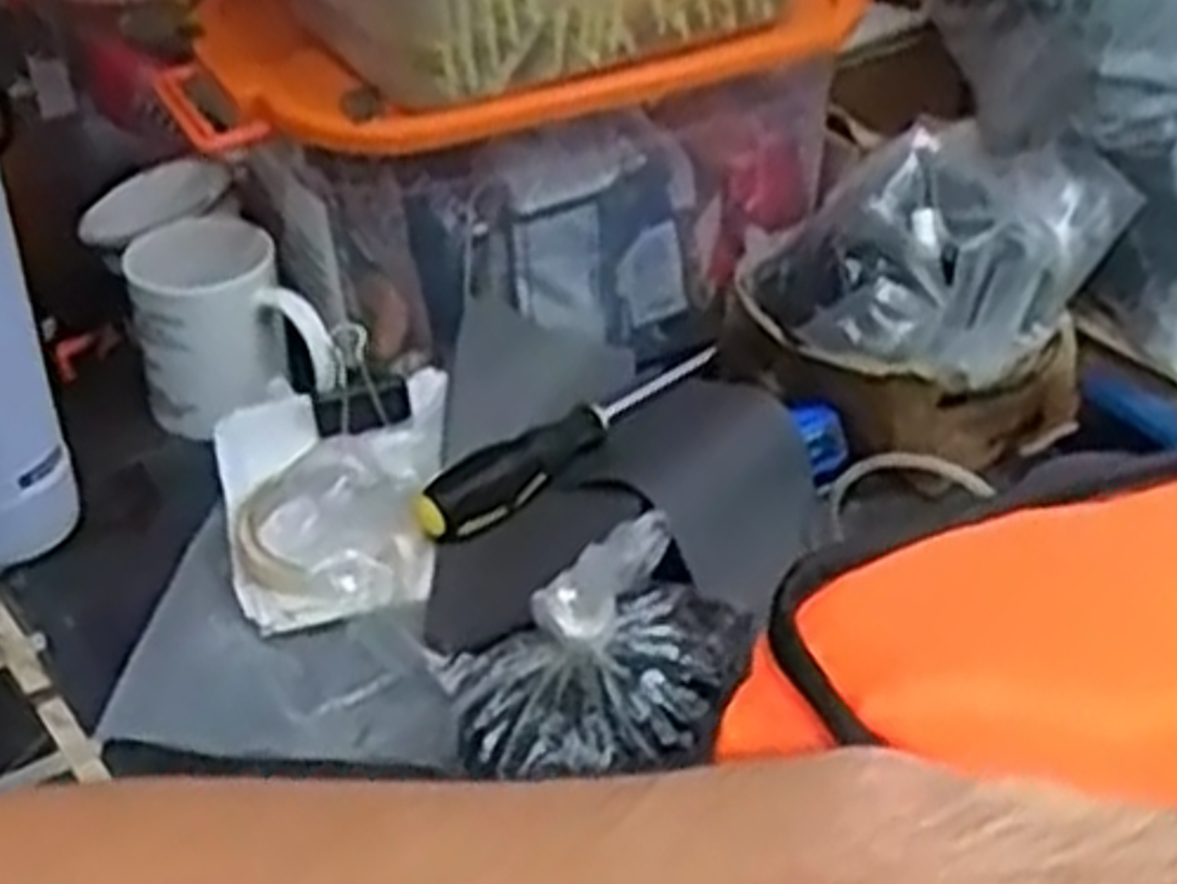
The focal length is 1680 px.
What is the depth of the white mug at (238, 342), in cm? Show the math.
Edges: (176, 220), (252, 405)
Physical span ≈ 10.7 cm
Span in the image = √((252 − 176)² + (405 − 220)²) = 200 px
Depth = focal length × physical span / span in the image = 1680 × 10.7 / 200 = 89.9 cm
